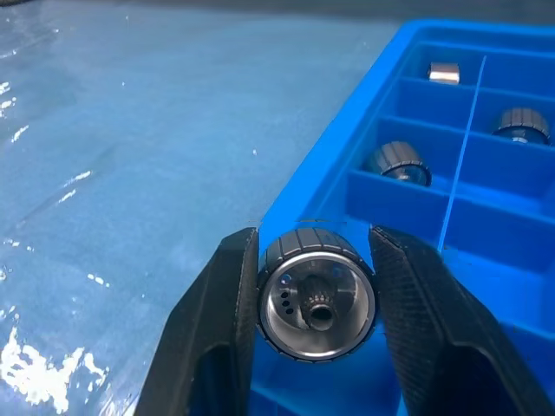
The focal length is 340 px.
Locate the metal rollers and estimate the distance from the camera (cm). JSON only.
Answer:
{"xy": [318, 293], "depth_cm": 8.8}

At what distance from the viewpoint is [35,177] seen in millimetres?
278

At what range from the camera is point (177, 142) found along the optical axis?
0.30 metres

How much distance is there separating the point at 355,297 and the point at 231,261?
0.04 metres

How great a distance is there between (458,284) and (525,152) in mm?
149

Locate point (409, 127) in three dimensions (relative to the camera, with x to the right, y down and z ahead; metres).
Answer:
(0.072, -0.046, 0.189)

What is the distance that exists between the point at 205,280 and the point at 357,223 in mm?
125

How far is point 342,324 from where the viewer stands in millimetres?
93

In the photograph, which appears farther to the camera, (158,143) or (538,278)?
(158,143)

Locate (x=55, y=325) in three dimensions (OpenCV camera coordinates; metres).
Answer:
(-0.120, 0.062, 0.181)

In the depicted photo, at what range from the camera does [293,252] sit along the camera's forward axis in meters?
0.09

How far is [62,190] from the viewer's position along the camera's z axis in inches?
10.40

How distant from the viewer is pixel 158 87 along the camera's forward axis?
369 millimetres

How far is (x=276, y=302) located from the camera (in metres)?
0.09

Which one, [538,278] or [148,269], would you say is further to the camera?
[148,269]

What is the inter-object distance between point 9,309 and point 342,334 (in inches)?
7.79

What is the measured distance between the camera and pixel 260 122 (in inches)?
12.02

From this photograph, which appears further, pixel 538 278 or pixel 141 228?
pixel 141 228
